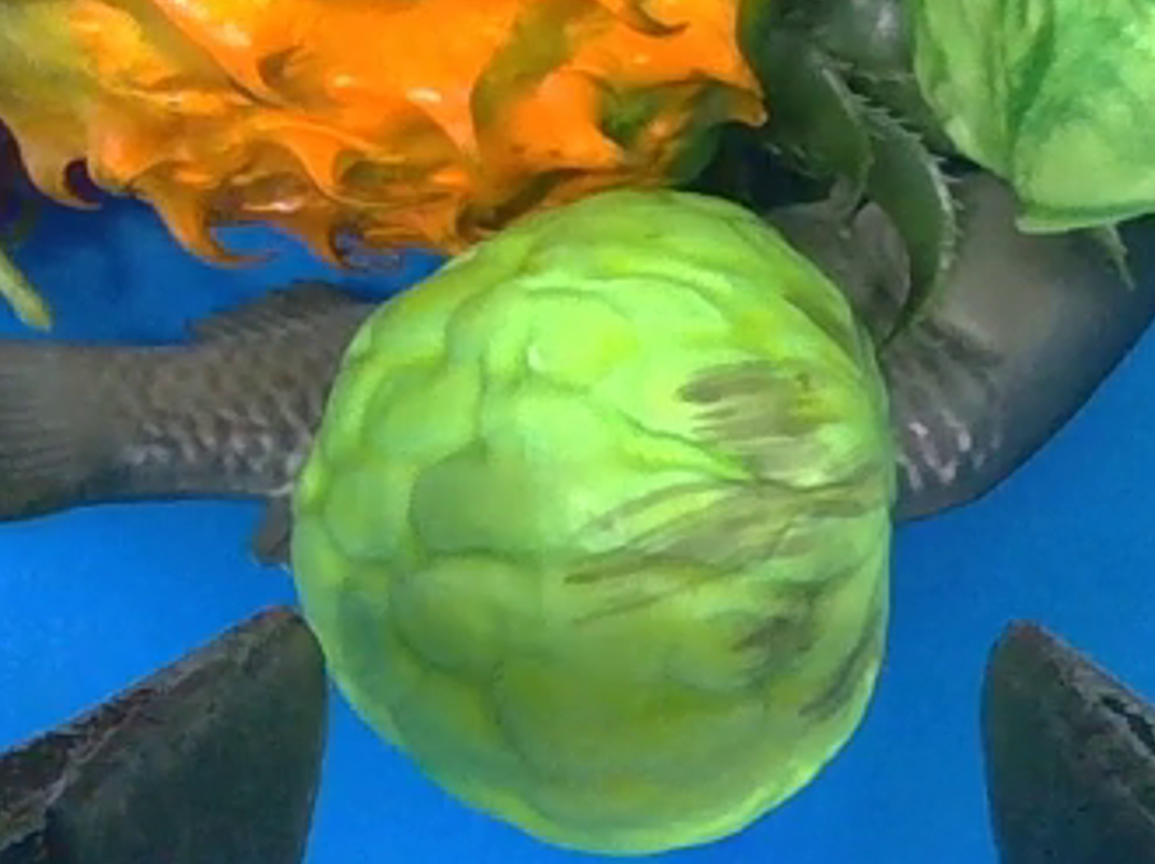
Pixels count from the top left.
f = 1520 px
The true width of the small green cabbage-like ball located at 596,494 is 2.4 in.
